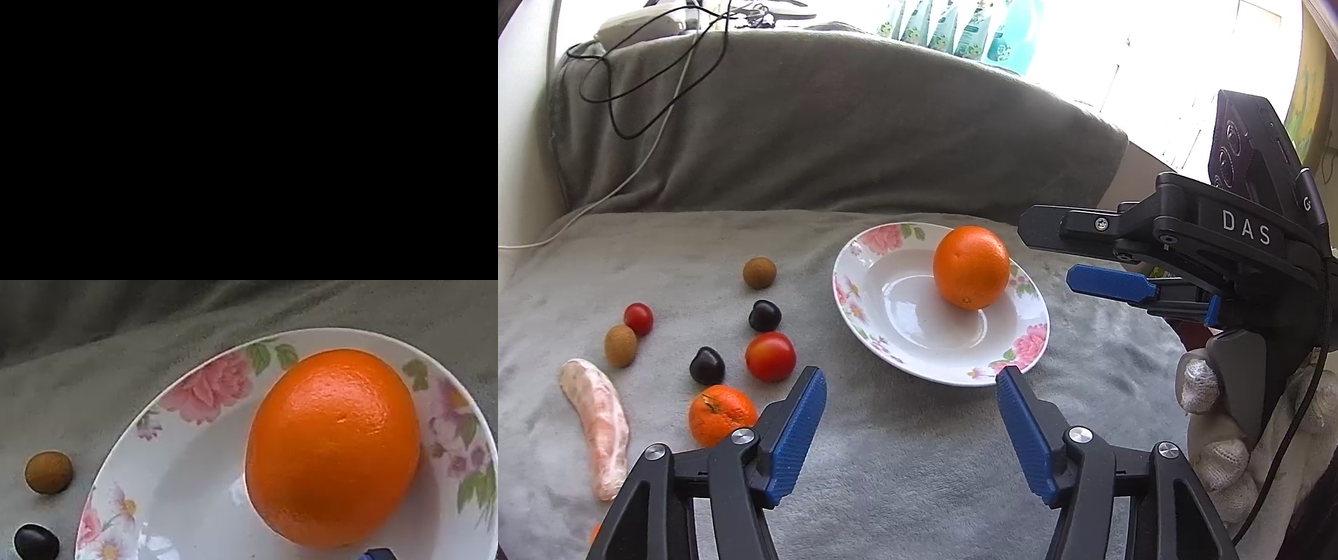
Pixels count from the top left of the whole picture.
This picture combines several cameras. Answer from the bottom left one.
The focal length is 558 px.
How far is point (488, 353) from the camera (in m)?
0.228
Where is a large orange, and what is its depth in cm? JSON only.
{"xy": [333, 461], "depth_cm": 17.6}
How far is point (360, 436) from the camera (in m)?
0.175
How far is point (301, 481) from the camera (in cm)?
18.2
